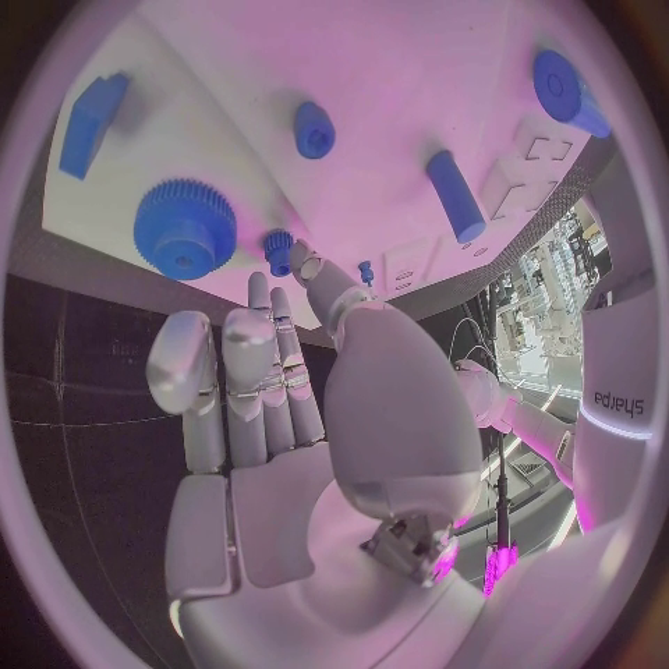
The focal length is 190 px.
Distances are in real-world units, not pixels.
[INFO] the spot at (223, 173) / the spot at (436, 239) distance: 18.8cm
[INFO] the spot at (467, 155) / the spot at (229, 283) distance: 19.7cm
[INFO] the spot at (475, 278) / the spot at (190, 172) distance: 49.9cm
[INFO] front-most of the spot at (475, 278), the spot at (190, 172): The spot at (190, 172)
[INFO] farther of the spot at (223, 173) and the spot at (229, 283): The spot at (229, 283)
[INFO] more distant of the spot at (467, 155) / the spot at (436, 239): The spot at (436, 239)
